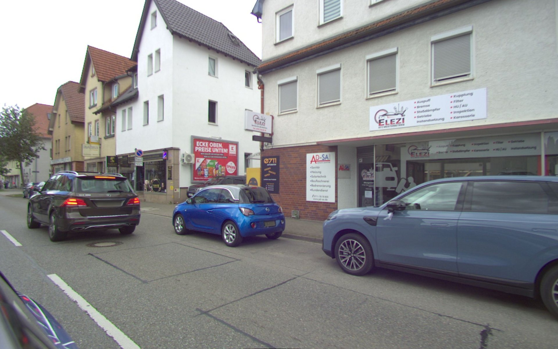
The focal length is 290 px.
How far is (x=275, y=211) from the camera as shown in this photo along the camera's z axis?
24.5 ft

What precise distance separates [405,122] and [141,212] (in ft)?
24.7

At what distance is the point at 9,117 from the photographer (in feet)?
93.7

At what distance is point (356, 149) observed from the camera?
10.4m

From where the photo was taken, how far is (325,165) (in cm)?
1019

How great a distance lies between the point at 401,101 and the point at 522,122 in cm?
302

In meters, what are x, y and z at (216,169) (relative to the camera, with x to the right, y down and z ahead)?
(-3.83, -0.24, 19.09)

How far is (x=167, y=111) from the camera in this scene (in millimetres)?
17175

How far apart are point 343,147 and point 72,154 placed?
31.4 metres

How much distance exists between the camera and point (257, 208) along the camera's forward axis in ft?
22.9

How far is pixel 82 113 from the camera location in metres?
31.0

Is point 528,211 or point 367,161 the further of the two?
point 367,161

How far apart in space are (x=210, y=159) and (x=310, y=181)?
9.91 meters

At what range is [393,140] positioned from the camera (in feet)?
28.5

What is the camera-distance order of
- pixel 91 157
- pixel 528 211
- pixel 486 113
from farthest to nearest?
pixel 91 157 → pixel 486 113 → pixel 528 211

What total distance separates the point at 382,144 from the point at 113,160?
66.3 ft

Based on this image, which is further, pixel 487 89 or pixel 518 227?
pixel 487 89

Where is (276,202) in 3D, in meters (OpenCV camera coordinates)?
(0.05, 0.75, 7.64)

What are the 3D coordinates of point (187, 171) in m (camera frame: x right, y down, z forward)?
(-5.30, -0.14, 17.53)

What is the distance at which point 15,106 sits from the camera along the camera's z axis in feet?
94.4

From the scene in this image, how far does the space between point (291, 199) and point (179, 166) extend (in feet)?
29.1

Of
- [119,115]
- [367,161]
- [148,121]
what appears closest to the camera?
[367,161]
